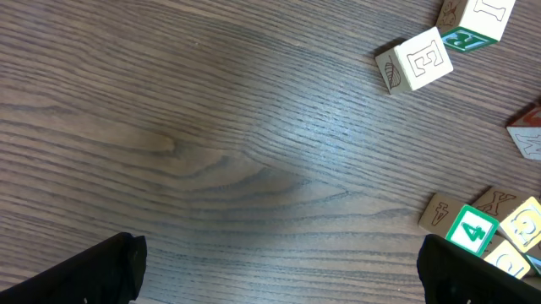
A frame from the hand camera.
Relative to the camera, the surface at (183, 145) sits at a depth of 19.6 cm.
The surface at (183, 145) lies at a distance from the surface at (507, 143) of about 24.9 cm.
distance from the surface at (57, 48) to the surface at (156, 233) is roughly 14.5 cm
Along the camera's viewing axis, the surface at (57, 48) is 18.5 cm out.
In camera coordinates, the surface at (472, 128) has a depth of 21.0 cm.
